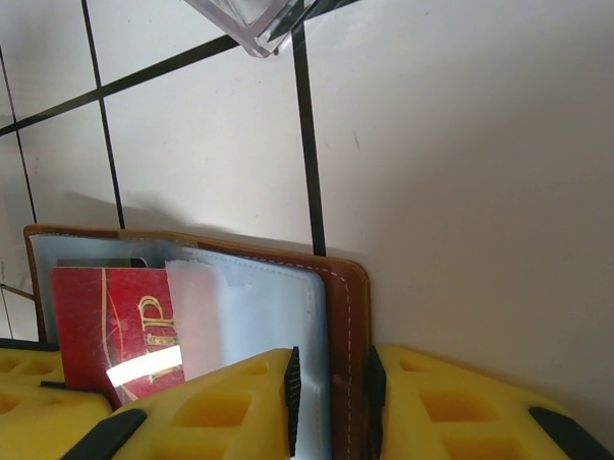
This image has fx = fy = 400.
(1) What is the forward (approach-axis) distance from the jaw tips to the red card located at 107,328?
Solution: 0.030 m
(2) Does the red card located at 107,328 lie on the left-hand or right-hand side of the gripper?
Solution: Left
